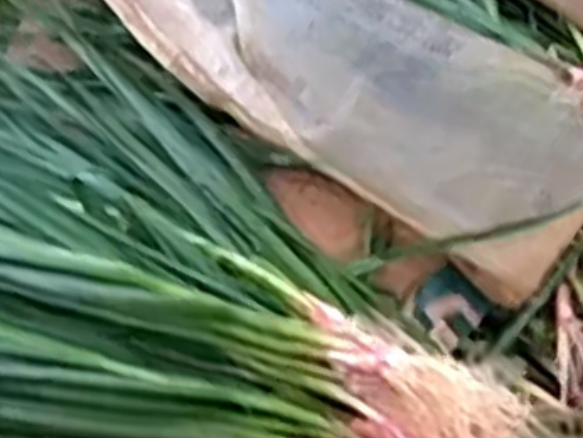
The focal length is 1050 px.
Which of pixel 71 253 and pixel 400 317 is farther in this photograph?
pixel 400 317

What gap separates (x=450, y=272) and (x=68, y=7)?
355 mm

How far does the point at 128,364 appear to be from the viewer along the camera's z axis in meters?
0.574

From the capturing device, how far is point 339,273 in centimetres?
67.2

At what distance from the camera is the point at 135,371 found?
573mm

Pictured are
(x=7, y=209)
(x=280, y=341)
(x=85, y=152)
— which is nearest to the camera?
(x=280, y=341)

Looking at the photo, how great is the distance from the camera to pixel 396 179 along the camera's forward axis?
68.7 centimetres

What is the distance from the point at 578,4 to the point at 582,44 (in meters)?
0.035

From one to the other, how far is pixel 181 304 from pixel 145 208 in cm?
9.2

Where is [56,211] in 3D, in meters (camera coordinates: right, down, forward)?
(-0.138, -0.005, 0.630)

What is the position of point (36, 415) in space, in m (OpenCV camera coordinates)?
(-0.132, 0.102, 0.561)

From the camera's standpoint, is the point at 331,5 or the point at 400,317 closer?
the point at 400,317

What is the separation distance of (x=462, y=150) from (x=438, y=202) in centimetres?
4.4

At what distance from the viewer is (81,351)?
0.575 meters

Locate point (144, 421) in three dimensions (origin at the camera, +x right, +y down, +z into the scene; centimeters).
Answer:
(-7.7, 10.7, 56.6)

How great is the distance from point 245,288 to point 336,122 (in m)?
0.143

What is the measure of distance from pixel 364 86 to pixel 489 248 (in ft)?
0.473

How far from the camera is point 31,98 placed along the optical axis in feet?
2.484

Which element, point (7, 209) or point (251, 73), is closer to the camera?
point (7, 209)

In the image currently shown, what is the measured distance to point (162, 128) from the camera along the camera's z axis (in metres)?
0.722

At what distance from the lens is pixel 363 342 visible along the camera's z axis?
1.911 feet

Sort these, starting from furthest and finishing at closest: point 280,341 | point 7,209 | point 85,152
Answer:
1. point 85,152
2. point 7,209
3. point 280,341

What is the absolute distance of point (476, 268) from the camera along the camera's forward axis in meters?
0.683
